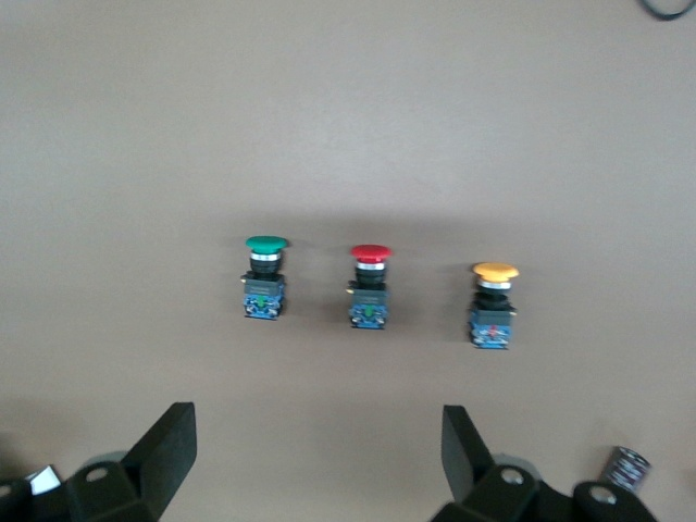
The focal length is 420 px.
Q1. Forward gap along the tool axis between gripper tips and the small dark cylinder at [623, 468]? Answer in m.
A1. 0.241 meters

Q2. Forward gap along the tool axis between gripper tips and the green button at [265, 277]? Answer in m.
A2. 0.253 meters

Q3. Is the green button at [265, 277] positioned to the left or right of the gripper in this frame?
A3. left

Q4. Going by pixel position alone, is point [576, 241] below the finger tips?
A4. no

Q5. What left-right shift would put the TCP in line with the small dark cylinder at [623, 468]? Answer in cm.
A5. 29.3 centimeters right

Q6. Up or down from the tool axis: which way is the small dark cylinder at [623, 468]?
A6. down

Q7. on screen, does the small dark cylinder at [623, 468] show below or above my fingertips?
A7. below

